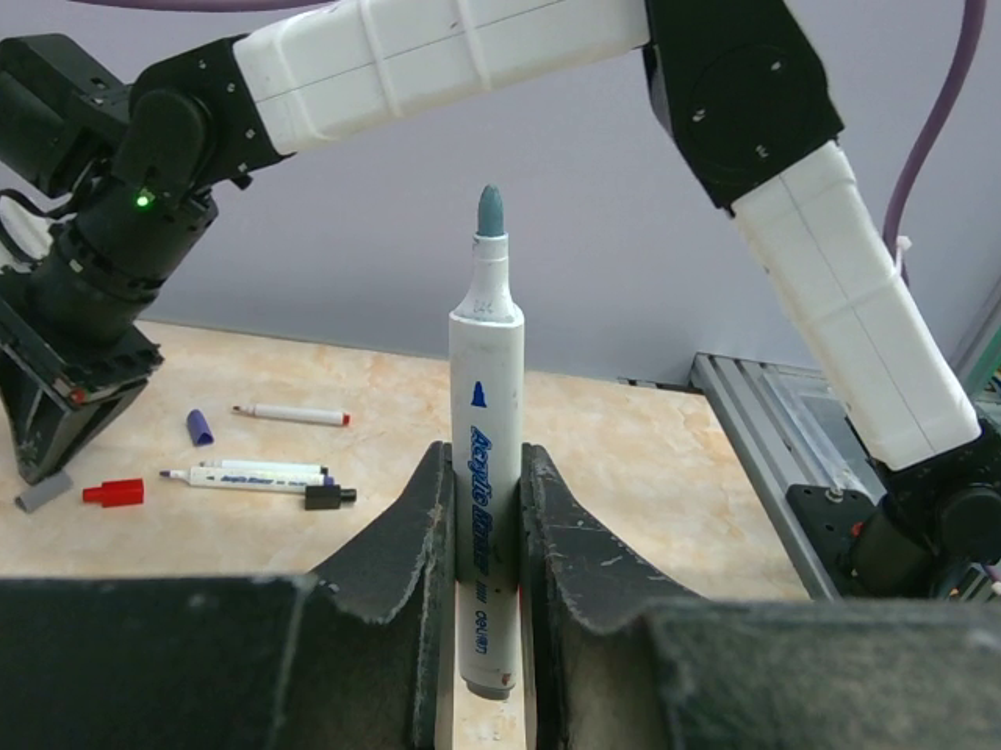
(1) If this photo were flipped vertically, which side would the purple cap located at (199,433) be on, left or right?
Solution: left
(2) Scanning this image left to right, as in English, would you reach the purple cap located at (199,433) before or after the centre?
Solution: before
